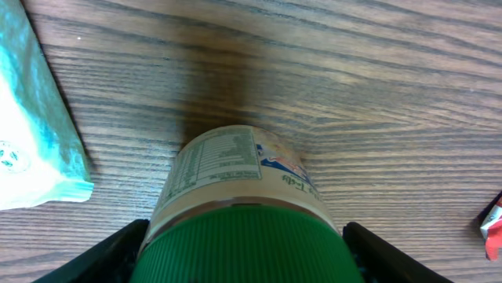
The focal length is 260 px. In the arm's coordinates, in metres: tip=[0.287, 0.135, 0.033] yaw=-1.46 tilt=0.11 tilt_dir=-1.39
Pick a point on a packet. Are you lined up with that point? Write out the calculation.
Packet: at (44, 171)
Spot straight below the gripper: (240, 175)
Error right in the image ≈ -0.082 m
Error up in the image ≈ 0.016 m
Image right, in the arm's axes = (cos(yaw), sin(yaw)) = (cos(-1.46), sin(-1.46)) = (0.111, -0.994)
Image up, in the arm's axes = (-sin(yaw), cos(yaw)) = (0.994, 0.111)
Move = error right × image right + error up × image up = -0.082 × (0.111, -0.994) + 0.016 × (0.994, 0.111) = (0.007, 0.083) m
Target = tip + move = (0.287, 0.135) + (0.007, 0.083) = (0.294, 0.218) m
Distance to move = √(0.007² + 0.083²) = 0.083 m
Lined up (within 0.02 m)? 0.083 ≥ 0.02, so no
